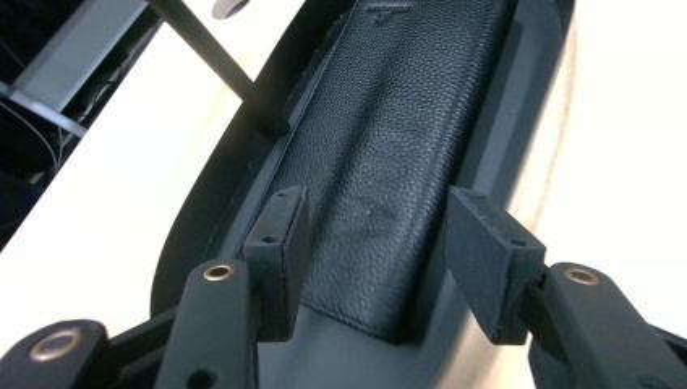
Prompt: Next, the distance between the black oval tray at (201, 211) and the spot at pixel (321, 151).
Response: 77 mm.

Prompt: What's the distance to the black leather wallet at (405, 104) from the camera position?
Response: 179 mm.

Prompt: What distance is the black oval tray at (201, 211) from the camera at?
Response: 199 mm.

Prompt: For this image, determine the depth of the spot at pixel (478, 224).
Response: 84 mm.

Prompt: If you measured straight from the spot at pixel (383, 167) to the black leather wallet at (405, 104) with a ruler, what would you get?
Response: 37 mm.

